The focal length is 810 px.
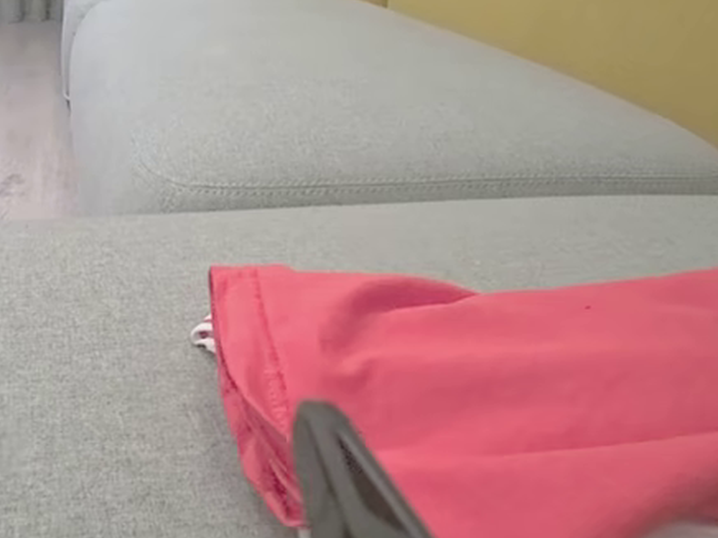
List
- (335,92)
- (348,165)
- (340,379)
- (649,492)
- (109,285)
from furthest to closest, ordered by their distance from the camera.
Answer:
(335,92) > (348,165) > (109,285) > (340,379) > (649,492)

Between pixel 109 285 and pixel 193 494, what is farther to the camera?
pixel 109 285

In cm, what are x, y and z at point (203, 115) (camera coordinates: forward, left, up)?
(72.4, 13.7, 13.7)

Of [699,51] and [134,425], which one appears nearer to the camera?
[134,425]

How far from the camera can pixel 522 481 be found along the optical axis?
0.203 meters

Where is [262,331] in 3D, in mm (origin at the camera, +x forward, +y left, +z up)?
(247, 29, -19)

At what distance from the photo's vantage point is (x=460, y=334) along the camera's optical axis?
0.267 metres

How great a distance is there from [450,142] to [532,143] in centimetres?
7.1

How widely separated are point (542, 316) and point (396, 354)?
5.5 centimetres

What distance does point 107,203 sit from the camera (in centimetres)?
71.1

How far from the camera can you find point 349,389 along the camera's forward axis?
23.6 centimetres

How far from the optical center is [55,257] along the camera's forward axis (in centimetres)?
36.5

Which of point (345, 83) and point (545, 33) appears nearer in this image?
point (345, 83)

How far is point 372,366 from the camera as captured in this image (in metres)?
0.244

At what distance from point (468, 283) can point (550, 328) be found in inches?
3.90

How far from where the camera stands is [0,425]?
0.778ft

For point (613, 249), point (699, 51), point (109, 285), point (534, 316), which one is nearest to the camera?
point (534, 316)

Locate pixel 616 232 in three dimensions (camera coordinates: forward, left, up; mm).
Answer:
(460, -125, 16)

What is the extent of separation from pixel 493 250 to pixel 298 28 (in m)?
0.758

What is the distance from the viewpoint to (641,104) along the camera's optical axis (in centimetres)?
100.9

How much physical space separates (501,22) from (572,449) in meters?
1.160

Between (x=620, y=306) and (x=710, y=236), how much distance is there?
8.31 inches

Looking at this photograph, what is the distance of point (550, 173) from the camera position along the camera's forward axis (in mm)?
722
